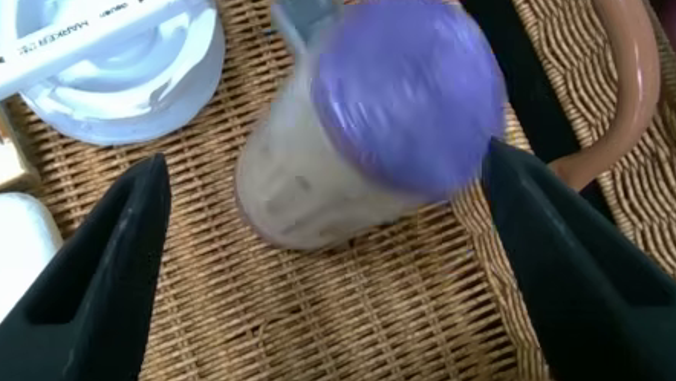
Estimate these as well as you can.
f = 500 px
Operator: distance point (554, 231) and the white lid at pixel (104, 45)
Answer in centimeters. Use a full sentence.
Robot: The real-world distance between point (554, 231) and the white lid at pixel (104, 45) is approximately 18.1cm.
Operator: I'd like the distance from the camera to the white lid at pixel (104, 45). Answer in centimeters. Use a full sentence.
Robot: The white lid at pixel (104, 45) sits 19.4cm from the camera.
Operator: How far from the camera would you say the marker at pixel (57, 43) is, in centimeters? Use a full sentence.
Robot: The camera is separated from the marker at pixel (57, 43) by 18.4cm.
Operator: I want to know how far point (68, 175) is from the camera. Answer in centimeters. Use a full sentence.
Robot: From where the picture was taken, point (68, 175) is about 22.0cm away.
